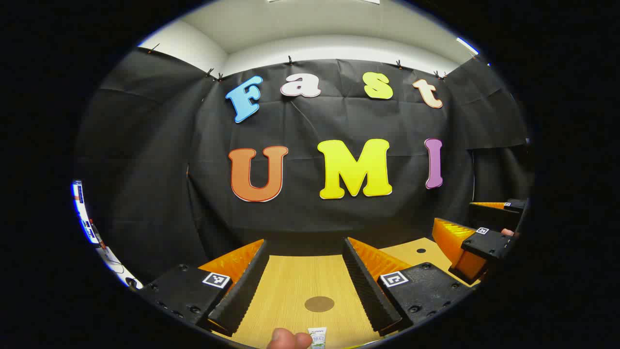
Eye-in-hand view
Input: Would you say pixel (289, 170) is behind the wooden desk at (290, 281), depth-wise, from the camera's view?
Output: yes
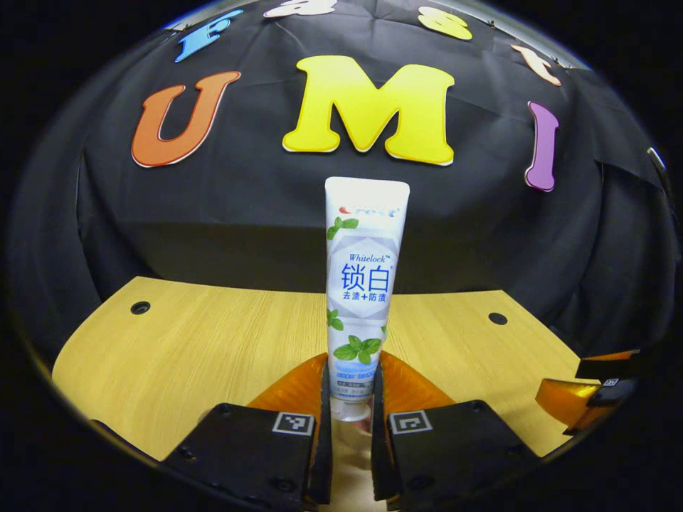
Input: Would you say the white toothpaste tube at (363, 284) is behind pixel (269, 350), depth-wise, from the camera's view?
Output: no
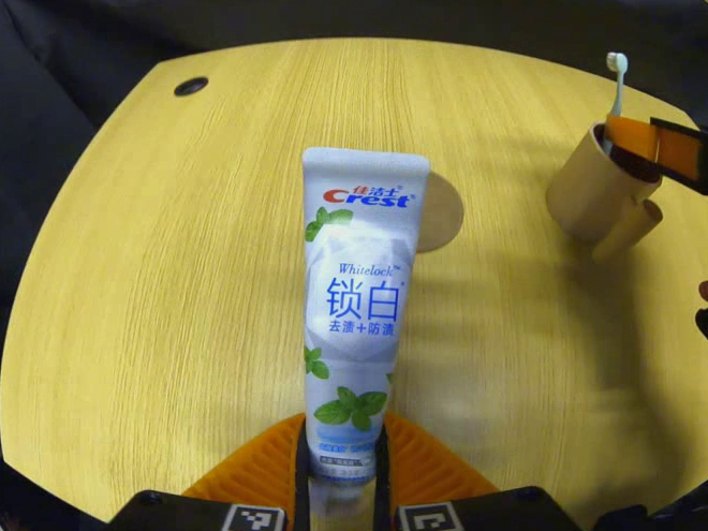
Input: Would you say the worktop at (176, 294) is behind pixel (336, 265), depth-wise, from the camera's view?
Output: yes
